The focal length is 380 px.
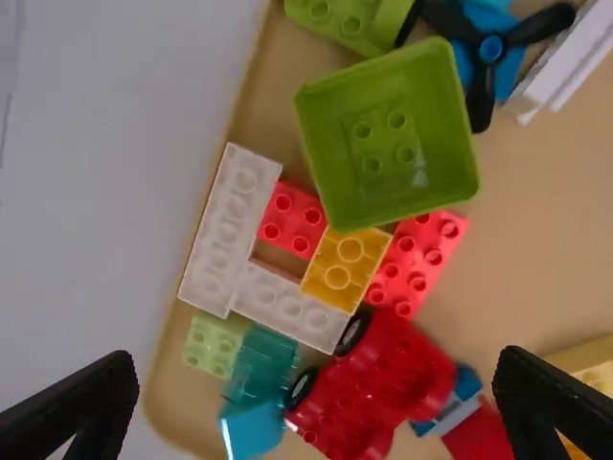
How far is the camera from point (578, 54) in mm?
144

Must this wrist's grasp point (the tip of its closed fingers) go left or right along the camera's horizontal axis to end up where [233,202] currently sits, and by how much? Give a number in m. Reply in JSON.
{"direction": "left", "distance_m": 0.047}

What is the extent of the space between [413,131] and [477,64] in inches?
1.57

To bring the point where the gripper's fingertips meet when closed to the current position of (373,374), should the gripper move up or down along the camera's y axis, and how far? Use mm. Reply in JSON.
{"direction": "down", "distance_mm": 42}

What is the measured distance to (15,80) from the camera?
226 millimetres

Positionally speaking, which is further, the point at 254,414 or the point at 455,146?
the point at 254,414

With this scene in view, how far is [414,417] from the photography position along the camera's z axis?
200mm

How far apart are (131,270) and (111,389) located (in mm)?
177

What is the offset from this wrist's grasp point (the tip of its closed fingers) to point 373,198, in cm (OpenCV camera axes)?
(2.8, -5.1, 8.8)

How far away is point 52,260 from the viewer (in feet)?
0.83

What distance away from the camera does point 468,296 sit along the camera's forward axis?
214 mm

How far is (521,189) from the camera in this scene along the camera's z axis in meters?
0.20

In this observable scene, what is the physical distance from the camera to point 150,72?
0.21m

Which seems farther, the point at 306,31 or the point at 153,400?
the point at 153,400

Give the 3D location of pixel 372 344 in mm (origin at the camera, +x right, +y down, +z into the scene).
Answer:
(31, 60, 201)

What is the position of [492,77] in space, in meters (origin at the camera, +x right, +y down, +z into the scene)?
(0.079, -0.070, 0.165)

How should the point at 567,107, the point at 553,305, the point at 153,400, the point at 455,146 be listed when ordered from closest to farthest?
the point at 455,146 < the point at 567,107 < the point at 553,305 < the point at 153,400

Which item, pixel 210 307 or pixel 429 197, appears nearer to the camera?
pixel 429 197

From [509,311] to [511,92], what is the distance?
11.9cm

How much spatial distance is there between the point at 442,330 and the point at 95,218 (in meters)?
0.23

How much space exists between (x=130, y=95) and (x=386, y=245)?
6.70 inches

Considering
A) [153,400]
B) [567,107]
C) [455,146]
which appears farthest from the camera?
[153,400]

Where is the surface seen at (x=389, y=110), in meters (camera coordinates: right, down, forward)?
(0.034, -0.057, 0.173)

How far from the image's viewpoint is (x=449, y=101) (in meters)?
0.15

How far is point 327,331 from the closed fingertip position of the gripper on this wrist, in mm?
120

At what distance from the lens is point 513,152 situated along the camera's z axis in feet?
0.64

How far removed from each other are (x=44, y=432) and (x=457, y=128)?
161mm
